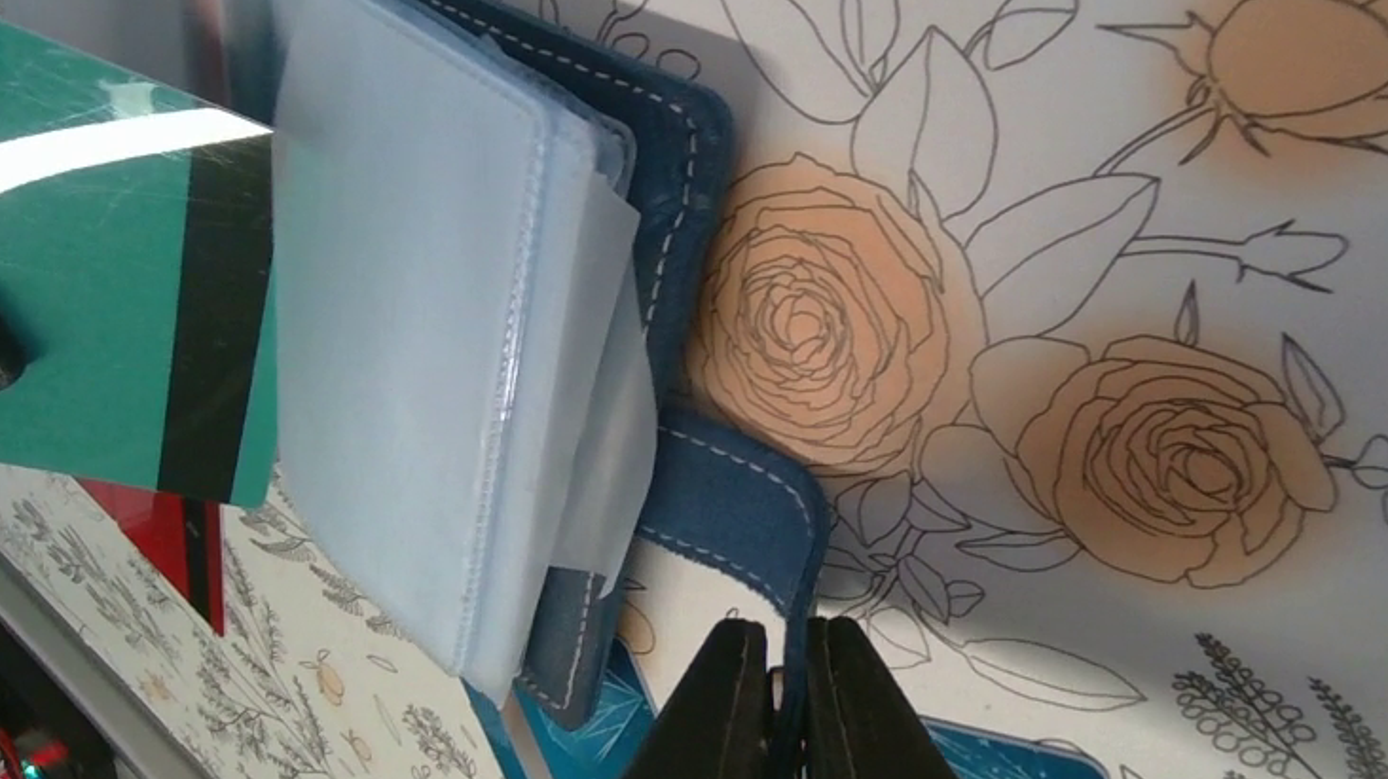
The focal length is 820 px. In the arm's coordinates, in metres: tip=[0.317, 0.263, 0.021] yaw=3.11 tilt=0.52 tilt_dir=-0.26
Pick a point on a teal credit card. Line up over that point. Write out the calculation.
Teal credit card: pixel (122, 169)
Going straight down, the gripper lands at: (797, 660)
Offset right in the picture ≈ -0.105 m
Offset up in the picture ≈ 0.055 m
Picture right, in the arm's axes = (cos(yaw), sin(yaw)) = (cos(3.11), sin(3.11)) = (-1.000, 0.032)
Picture up, in the arm's axes = (-sin(yaw), cos(yaw)) = (-0.032, -1.000)
Move = offset right × picture right + offset up × picture up = -0.105 × (-1.000, 0.032) + 0.055 × (-0.032, -1.000) = (0.103, -0.058) m
Goal = tip + move = (0.317, 0.263) + (0.103, -0.058) = (0.420, 0.205) m
Distance to move = √(0.103² + (-0.058)²) = 0.118 m
Lined up before the move (within 0.02 m)? 0.118 ≥ 0.02, so no
